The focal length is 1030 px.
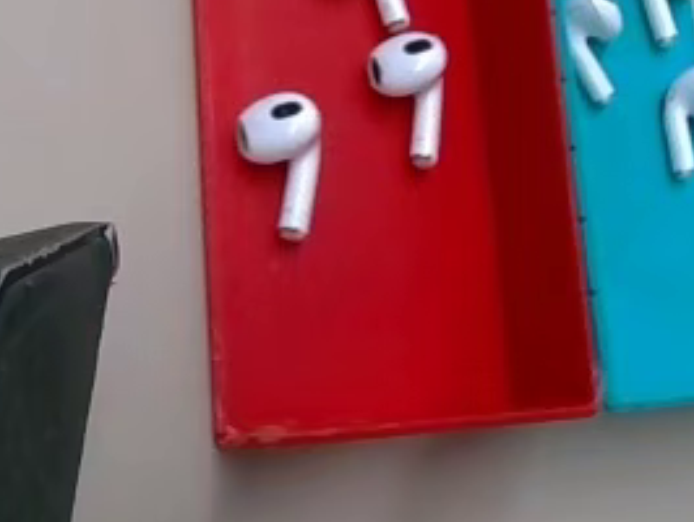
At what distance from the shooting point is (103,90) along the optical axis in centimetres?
21.1

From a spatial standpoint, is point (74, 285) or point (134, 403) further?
point (134, 403)

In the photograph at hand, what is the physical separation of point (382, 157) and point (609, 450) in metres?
0.086

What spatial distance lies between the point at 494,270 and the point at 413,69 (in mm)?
49

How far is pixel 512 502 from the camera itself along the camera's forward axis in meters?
0.228

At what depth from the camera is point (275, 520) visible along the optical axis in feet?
0.675

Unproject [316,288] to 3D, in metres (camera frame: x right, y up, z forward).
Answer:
(-0.006, -0.005, 0.217)

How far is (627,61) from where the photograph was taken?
0.871 ft

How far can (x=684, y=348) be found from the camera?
0.253 metres

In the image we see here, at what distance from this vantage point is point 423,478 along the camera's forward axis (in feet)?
0.724

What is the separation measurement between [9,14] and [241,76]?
0.049 meters

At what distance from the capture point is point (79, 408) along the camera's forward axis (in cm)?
9.4

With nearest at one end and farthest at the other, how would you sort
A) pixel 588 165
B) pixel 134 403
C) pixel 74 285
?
pixel 74 285 → pixel 134 403 → pixel 588 165

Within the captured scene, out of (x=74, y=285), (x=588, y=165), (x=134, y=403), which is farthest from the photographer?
(x=588, y=165)

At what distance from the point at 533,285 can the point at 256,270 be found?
2.39 inches

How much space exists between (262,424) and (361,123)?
70 mm

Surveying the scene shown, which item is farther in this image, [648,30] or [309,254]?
[648,30]

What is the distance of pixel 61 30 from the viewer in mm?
210

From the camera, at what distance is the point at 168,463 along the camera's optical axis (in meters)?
0.200

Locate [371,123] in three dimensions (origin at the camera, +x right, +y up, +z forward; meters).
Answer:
(0.006, 0.031, 0.230)

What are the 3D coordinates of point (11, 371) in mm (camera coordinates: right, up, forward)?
(-24, -8, 75)

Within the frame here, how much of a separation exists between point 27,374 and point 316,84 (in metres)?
0.157
